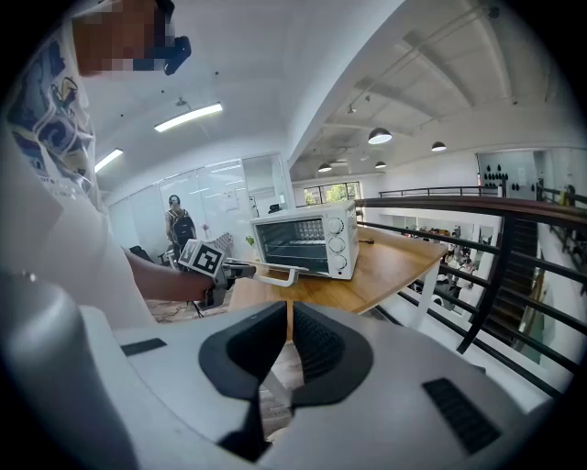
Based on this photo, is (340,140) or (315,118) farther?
(340,140)

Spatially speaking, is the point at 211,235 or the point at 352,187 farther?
the point at 352,187

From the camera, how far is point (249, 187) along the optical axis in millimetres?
3511

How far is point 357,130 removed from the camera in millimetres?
3766

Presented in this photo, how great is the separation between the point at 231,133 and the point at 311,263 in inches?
146.52

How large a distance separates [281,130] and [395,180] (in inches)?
201.29

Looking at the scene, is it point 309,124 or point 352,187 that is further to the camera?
point 352,187

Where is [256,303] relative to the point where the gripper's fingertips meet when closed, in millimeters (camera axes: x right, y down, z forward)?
(-134, 208, 367)

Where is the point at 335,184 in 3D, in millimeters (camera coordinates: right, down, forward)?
(1699, -2048, 5459)

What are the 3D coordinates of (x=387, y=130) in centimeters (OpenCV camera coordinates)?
(192.0, -211.4, 214.8)

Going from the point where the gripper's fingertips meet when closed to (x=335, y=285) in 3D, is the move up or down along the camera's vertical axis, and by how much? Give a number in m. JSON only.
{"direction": "down", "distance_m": 0.145}

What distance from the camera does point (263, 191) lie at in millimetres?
3647

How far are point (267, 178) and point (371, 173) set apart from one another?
4773 mm

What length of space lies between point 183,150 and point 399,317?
4841 mm

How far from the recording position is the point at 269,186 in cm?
365.0

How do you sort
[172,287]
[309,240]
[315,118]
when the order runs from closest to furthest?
[172,287] → [309,240] → [315,118]

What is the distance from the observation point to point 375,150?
480.8 centimetres

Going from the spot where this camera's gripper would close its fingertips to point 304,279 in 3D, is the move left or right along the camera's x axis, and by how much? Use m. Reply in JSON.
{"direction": "right", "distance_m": 0.048}

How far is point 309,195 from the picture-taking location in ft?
17.550

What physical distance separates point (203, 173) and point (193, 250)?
143.00 inches

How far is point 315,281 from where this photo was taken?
543mm

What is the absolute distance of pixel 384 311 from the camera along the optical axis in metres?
1.019

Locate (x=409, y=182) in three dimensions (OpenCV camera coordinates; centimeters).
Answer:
(465.2, -206.4, 446.4)

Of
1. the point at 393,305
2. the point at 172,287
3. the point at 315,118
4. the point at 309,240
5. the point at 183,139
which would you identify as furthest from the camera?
the point at 183,139

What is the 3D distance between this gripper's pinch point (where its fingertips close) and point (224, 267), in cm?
26.1

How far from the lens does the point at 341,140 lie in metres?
4.419

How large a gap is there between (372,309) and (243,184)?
3.492 metres
